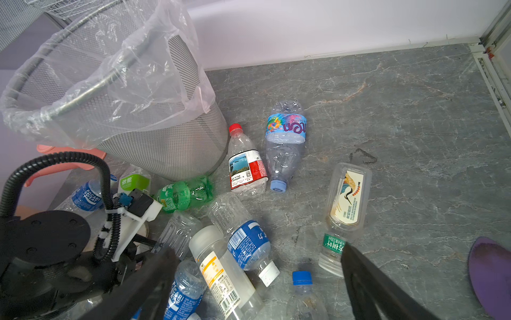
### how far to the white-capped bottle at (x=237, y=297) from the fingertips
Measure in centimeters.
23.2 cm

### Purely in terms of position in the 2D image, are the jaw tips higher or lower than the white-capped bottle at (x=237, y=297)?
higher

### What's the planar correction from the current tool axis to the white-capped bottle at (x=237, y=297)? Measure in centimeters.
left by 3.1 cm, down by 21.1 cm

